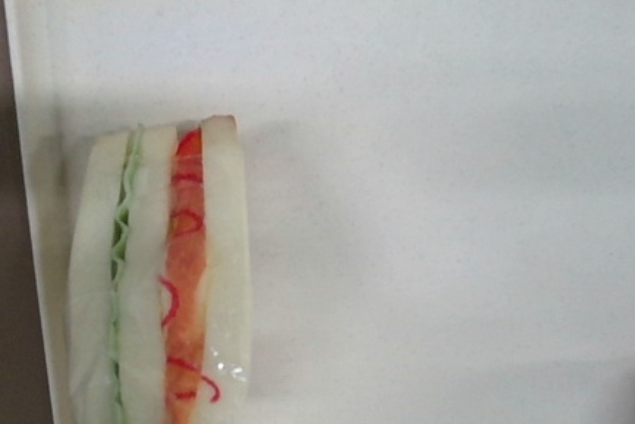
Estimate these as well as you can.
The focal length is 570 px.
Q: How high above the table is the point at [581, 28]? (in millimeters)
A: Roughly 0 mm.
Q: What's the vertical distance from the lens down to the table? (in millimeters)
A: Roughly 212 mm.
